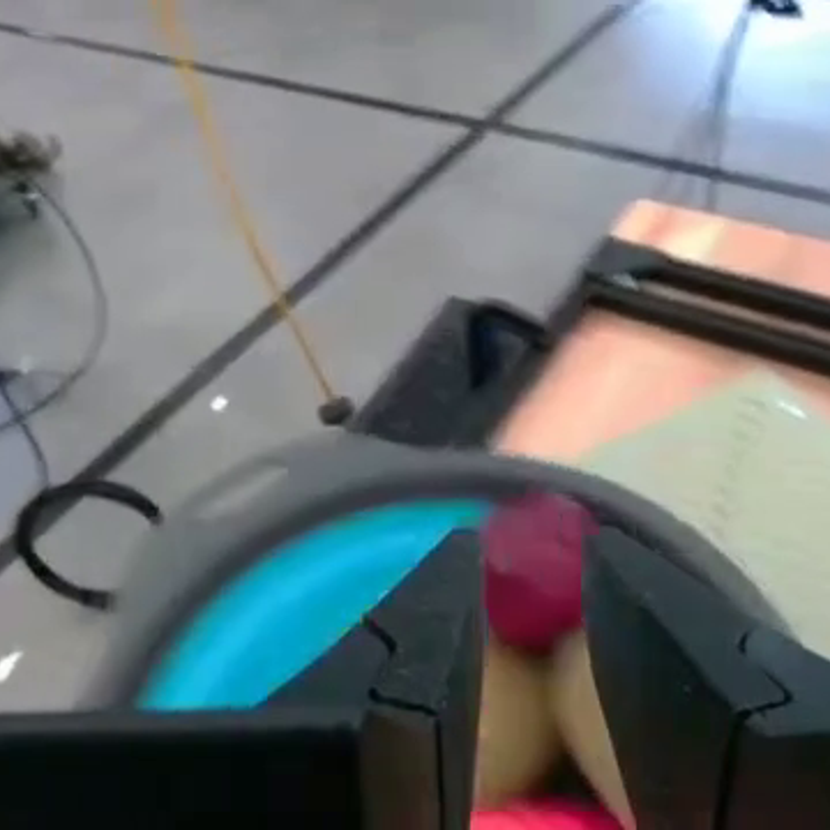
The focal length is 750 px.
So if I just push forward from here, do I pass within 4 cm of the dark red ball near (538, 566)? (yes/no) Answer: No
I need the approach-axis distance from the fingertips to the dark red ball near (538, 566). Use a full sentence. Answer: The approach depth from the fingertips to the dark red ball near (538, 566) is about 3.4 in.
